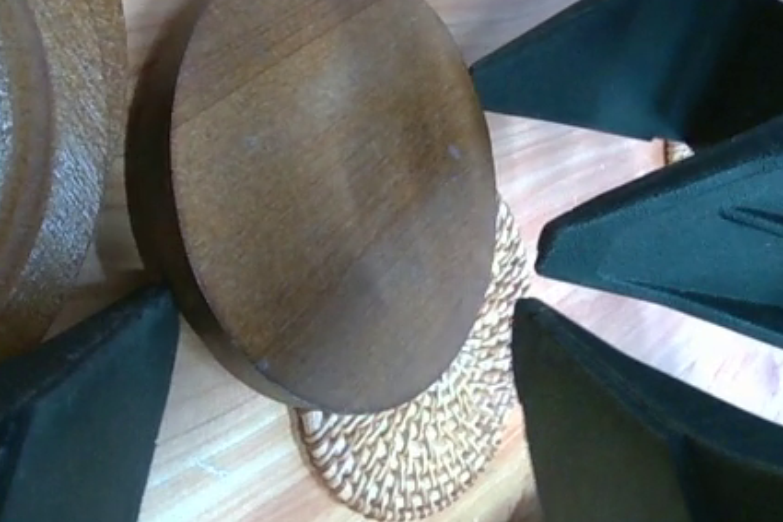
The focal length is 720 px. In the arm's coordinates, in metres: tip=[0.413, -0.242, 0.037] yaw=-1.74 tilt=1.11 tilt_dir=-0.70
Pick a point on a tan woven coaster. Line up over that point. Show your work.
Tan woven coaster: at (397, 465)
Where the gripper would land: (315, 301)
Gap right in the picture: about 0.056 m
Gap up in the picture: about -0.053 m
Picture right, in the arm's axes = (cos(yaw), sin(yaw)) = (cos(-1.74), sin(-1.74)) = (-0.168, -0.986)
Picture up, in the arm's axes = (-sin(yaw), cos(yaw)) = (0.986, -0.168)
Move = gap right * picture right + gap up * picture up = 0.056 * (-0.168, -0.986) + (-0.053) * (0.986, -0.168) = (-0.062, -0.046) m
Target = tip + move = (0.413, -0.242) + (-0.062, -0.046) = (0.351, -0.288) m
Length of the move = sqrt((-0.062)^2 + (-0.046)^2) = 0.077 m
Already lined up (within 0.02 m)? 0.077 >= 0.02, so no
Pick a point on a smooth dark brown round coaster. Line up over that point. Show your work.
Smooth dark brown round coaster: at (312, 172)
Where the gripper would land: (315, 301)
Gap right in the picture: about -0.002 m
Gap up in the picture: about 0.028 m
Picture right, in the arm's axes = (cos(yaw), sin(yaw)) = (cos(-1.74), sin(-1.74)) = (-0.168, -0.986)
Picture up, in the arm's axes = (-sin(yaw), cos(yaw)) = (0.986, -0.168)
Move = gap right * picture right + gap up * picture up = -0.002 * (-0.168, -0.986) + 0.028 * (0.986, -0.168) = (0.028, -0.003) m
Target = tip + move = (0.413, -0.242) + (0.028, -0.003) = (0.441, -0.245) m
Length of the move = sqrt(0.028^2 + (-0.003)^2) = 0.028 m
Already lined up (within 0.02 m)? 0.028 >= 0.02, so no
